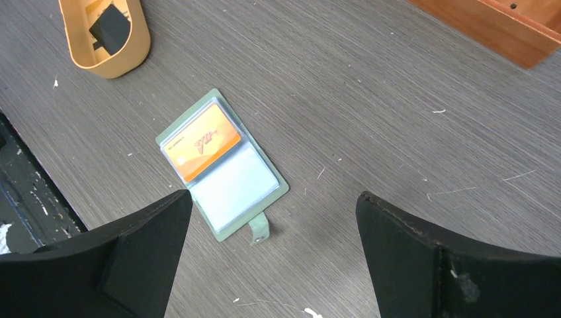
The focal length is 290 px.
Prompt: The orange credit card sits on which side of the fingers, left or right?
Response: Left.

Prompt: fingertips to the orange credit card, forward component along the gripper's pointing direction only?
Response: 6.1 inches.

